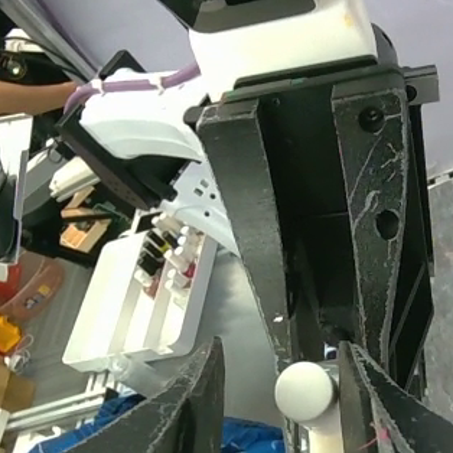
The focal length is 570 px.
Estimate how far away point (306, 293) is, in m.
0.220
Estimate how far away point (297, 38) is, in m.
0.182
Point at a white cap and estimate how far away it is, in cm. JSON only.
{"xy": [303, 391], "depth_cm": 15.0}
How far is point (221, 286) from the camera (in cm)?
94.0
